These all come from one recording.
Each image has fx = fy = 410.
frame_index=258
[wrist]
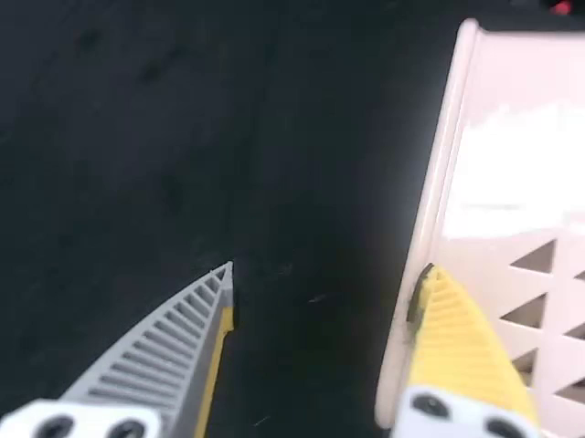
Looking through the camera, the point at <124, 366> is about 8.7 cm away.
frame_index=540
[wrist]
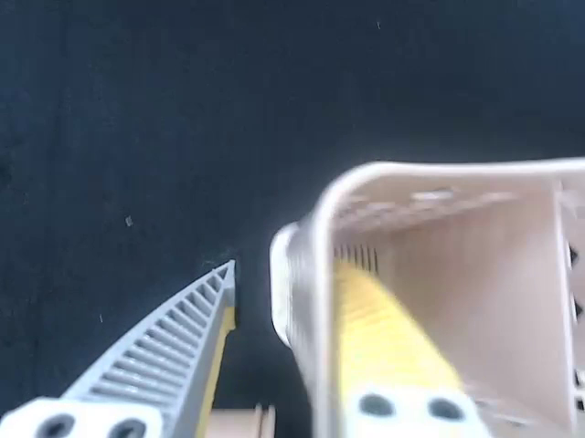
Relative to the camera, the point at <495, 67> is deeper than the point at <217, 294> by 16.0 cm.
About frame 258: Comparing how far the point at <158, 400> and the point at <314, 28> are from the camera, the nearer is the point at <158, 400>.
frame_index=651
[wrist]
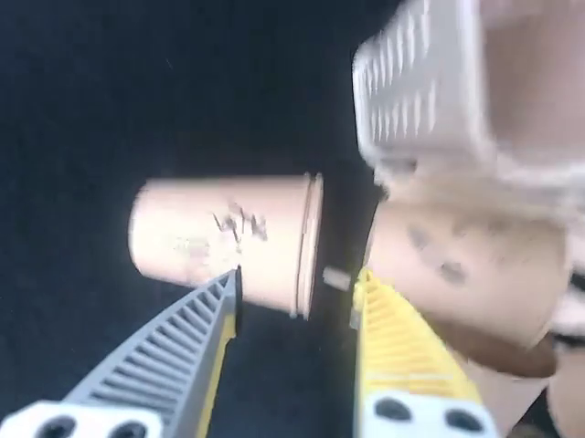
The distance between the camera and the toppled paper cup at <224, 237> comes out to 21.9 cm.
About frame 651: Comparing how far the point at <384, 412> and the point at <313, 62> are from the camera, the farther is the point at <313, 62>.
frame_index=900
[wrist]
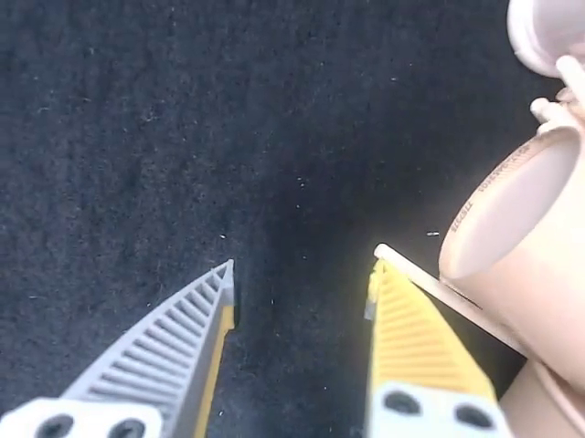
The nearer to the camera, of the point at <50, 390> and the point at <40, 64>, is the point at <40, 64>.
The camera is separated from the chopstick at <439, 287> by 15.2 cm.
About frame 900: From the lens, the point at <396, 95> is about 14.0 cm away.
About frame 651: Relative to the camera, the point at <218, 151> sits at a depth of 25.0 cm.
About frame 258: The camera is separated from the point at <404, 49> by 17.1 cm.
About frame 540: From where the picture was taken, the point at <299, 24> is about 27.6 cm away.
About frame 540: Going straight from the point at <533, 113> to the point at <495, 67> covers 3.9 cm.
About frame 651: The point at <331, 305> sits 26.6 cm from the camera.
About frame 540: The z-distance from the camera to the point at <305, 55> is 27.2 cm.
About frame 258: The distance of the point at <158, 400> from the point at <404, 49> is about 15.6 cm.
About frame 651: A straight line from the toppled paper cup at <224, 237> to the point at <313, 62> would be 11.3 cm long.
